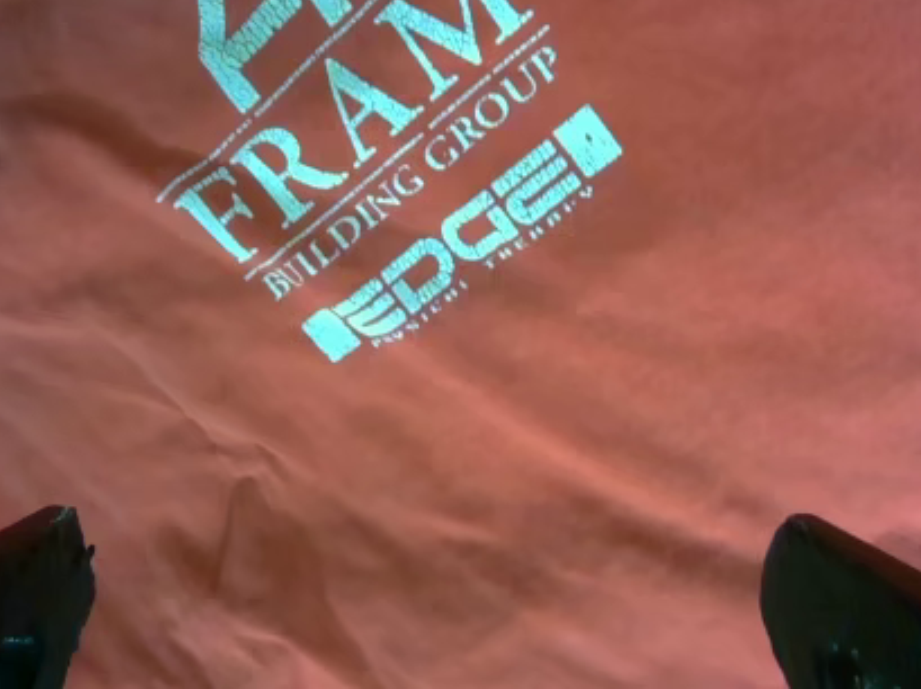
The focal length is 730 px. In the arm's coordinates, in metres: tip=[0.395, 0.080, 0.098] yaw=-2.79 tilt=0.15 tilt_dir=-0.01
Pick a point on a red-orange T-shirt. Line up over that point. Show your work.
Red-orange T-shirt: at (444, 237)
Spot straight below the gripper: (486, 268)
Offset right in the picture ≈ -0.011 m
Offset up in the picture ≈ 0.008 m
Picture right, in the arm's axes = (cos(yaw), sin(yaw)) = (cos(-2.79), sin(-2.79)) = (-0.939, -0.344)
Picture up, in the arm's axes = (-sin(yaw), cos(yaw)) = (0.344, -0.939)
Move = offset right × picture right + offset up × picture up = -0.011 × (-0.939, -0.344) + 0.008 × (0.344, -0.939) = (0.013, -0.004) m
Goal = tip + move = (0.395, 0.080) + (0.013, -0.004) = (0.408, 0.076) m
Distance to move = √(0.013² + (-0.004)²) = 0.014 m
Lined up before moving (within 0.02 m)? 0.014 < 0.02, so yes
